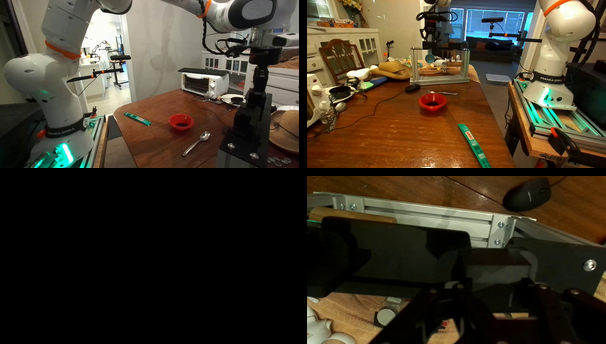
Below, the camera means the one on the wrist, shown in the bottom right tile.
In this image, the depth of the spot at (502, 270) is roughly 0.143 metres.
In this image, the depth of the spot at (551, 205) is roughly 0.436 metres.
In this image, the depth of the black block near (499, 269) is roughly 0.142 metres.
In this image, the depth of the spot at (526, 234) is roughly 0.317 metres.
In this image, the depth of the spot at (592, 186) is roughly 0.426 metres.
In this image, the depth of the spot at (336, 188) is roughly 0.398 metres.
